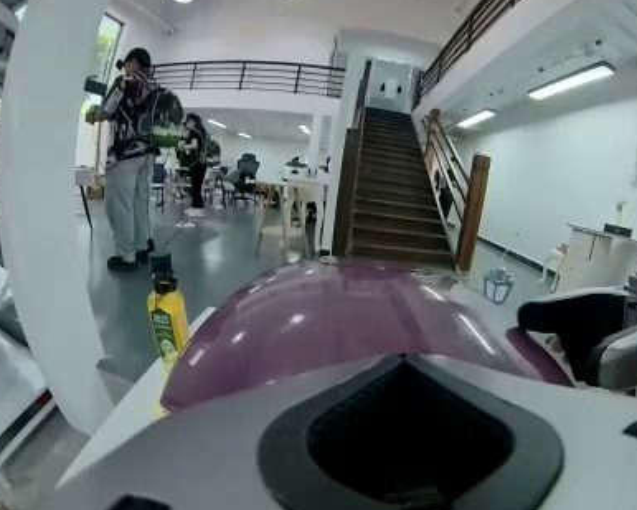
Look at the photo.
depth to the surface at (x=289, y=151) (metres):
7.36
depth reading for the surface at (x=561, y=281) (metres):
1.62
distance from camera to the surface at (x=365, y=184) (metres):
3.49
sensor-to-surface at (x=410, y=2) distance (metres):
4.42
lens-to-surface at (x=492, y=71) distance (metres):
1.96
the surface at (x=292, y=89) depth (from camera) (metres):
5.77
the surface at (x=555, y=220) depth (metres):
2.18
